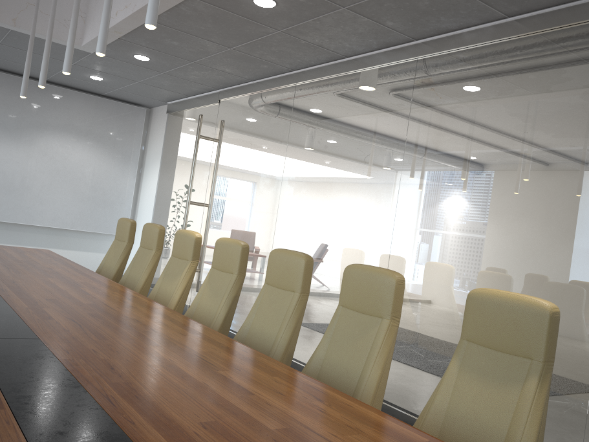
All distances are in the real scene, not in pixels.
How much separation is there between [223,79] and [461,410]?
6471 millimetres

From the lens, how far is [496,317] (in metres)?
2.56

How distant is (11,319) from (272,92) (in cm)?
532

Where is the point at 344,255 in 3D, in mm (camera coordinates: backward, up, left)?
(-6005, -358, -527)

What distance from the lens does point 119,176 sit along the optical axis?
10755 millimetres

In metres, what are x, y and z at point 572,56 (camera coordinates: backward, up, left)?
(-4.26, 1.21, -2.05)

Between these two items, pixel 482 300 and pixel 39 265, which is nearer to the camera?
pixel 482 300

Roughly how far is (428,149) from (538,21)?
1364mm

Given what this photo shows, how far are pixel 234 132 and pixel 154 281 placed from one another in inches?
127

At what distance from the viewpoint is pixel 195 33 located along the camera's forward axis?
6211mm

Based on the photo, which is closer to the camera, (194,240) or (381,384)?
(381,384)

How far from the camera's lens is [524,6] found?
445 cm

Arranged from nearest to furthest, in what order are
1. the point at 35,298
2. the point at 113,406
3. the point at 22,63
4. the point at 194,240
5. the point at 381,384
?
the point at 113,406, the point at 381,384, the point at 35,298, the point at 194,240, the point at 22,63

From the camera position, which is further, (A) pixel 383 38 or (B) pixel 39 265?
(A) pixel 383 38

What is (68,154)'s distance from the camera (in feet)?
33.4

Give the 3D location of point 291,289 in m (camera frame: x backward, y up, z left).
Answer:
(-3.70, -0.44, 0.02)

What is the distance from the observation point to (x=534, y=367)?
2.39 meters

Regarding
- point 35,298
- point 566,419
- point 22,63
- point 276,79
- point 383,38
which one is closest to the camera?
point 35,298

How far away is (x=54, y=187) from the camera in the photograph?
10.1 meters

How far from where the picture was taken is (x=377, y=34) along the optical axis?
18.0 feet

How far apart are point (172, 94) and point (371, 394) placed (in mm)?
7758

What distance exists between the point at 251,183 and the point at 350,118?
2.00m

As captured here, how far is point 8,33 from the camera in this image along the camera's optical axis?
7242 mm
